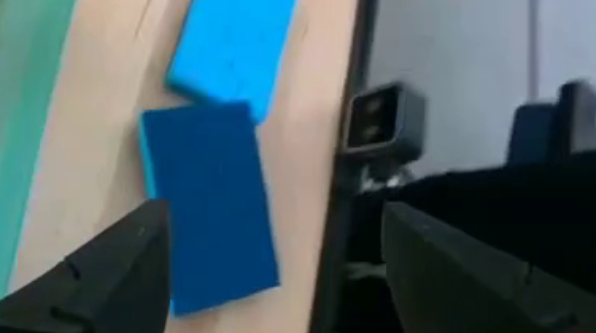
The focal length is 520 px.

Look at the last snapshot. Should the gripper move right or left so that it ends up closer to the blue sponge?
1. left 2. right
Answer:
1.
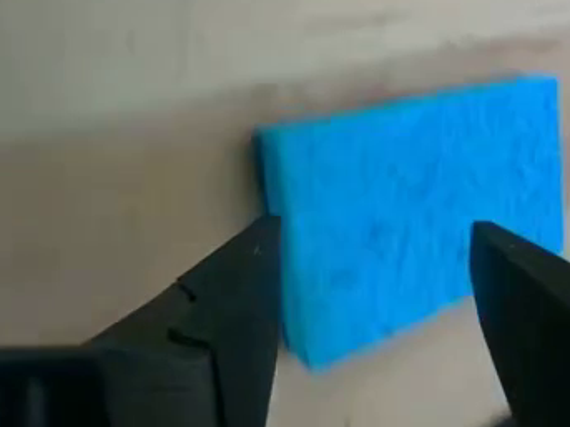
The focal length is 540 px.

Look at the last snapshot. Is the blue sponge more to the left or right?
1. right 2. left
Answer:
1.
